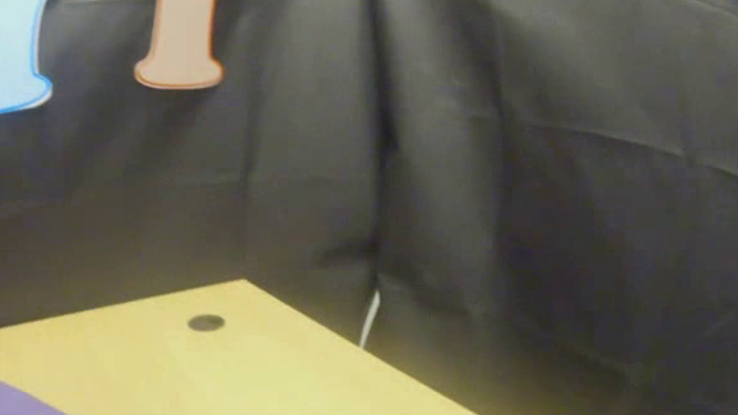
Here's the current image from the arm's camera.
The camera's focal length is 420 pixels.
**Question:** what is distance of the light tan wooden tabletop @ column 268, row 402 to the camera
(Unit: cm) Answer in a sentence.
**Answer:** The depth of the light tan wooden tabletop @ column 268, row 402 is 33.7cm.

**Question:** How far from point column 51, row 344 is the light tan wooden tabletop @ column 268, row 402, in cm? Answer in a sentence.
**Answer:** Between the light tan wooden tabletop @ column 268, row 402 and point column 51, row 344, the distance is 31.2cm.

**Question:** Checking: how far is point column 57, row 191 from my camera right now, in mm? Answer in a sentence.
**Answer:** The depth of point column 57, row 191 is 462mm.

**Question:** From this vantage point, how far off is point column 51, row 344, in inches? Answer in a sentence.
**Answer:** The distance from the camera to point column 51, row 344 is 14.8in.

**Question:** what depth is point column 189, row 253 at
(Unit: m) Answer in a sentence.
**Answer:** Seen from the camera, point column 189, row 253 lies at a depth of 0.622m.

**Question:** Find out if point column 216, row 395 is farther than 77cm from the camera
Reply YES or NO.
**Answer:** NO.

